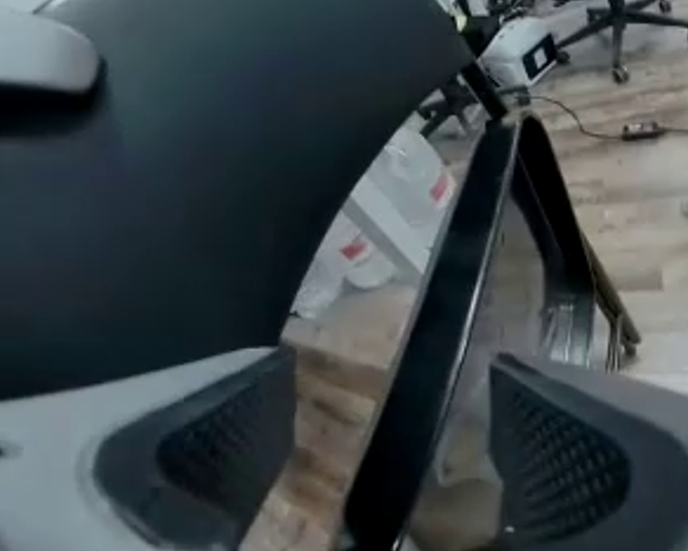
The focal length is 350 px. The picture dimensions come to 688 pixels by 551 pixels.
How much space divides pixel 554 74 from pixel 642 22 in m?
0.48

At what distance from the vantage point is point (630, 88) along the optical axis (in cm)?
99.8

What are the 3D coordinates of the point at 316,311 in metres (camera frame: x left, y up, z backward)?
(0.112, -0.151, -1.506)

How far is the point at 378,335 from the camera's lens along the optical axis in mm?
1253

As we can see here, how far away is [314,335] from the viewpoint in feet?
4.80

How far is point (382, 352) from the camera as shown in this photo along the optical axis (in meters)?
1.20

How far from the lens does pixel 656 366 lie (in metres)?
0.64

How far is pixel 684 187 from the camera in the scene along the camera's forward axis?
0.73 metres

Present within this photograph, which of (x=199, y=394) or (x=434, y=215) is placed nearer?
(x=199, y=394)

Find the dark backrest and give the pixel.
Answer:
(177,151)

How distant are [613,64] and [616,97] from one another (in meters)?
0.16

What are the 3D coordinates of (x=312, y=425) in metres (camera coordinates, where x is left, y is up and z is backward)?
(0.111, -0.508, -1.224)

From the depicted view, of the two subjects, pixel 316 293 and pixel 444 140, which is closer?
pixel 316 293

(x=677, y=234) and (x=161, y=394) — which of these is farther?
(x=677, y=234)

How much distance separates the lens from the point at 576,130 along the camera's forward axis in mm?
1101

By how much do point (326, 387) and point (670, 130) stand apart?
147.6 centimetres

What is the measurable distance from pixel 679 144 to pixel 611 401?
4.246 ft

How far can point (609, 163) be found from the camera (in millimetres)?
947
